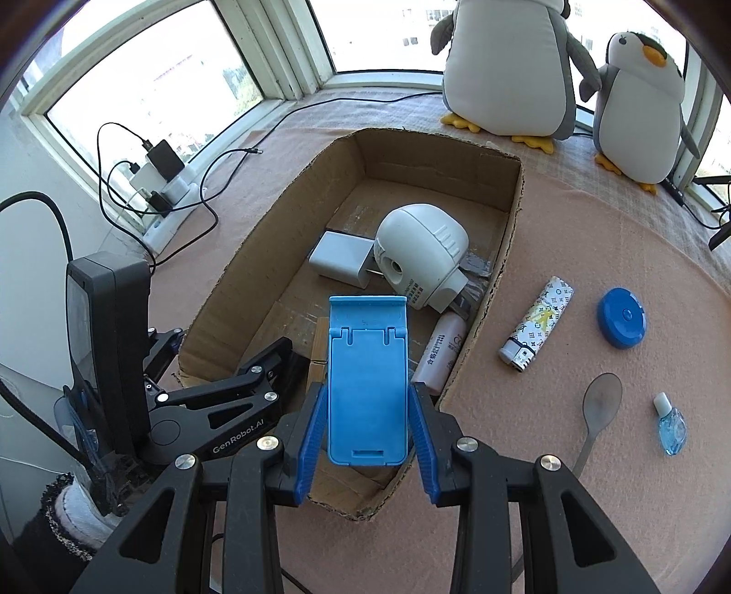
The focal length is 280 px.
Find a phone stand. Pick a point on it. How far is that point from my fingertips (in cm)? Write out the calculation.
Where the fingertips would meet: at (369, 395), depth ≈ 12.9 cm
Phone stand: at (368, 379), depth ≈ 12.2 cm
Forward = object depth - fingertip depth = 12.2 - 12.9 = -0.7 cm
Right of the fingertips ≈ 0.0 cm
Down from the fingertips ≈ -0.9 cm
Straight-line distance = √(forward² + right² + down²) = √((-0.7)² + 0.0² + (-0.9)²) = 1.1 cm
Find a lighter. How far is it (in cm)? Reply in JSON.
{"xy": [537, 325], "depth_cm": 17.2}
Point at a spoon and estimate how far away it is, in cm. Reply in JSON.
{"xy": [601, 411], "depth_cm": 13.9}
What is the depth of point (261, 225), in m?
0.198
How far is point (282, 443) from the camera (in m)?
0.077
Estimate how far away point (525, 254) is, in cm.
20.4
